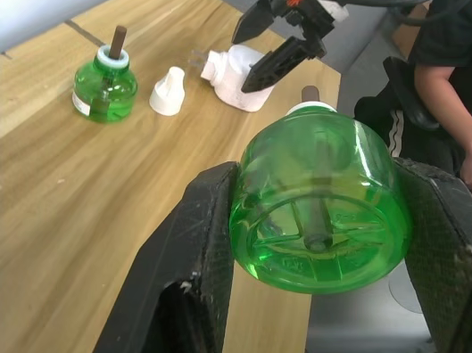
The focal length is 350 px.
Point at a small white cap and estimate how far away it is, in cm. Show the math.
Pixel: (167, 96)
Edges: (154, 85), (184, 95)
Size in pixels = sqrt((184 - 154)**2 + (95 - 85)**2) = 32 px
Physical size ~ 2.5 cm
Depth = focal length * physical size / size in pixels = 350 * 2.5 / 32 = 27.3 cm
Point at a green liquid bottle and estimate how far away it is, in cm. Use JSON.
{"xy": [319, 219], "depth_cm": 7.8}
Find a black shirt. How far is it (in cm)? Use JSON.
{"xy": [468, 43], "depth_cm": 75.2}
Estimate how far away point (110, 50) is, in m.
0.24
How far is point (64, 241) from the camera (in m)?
0.20
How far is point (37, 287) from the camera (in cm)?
18.3
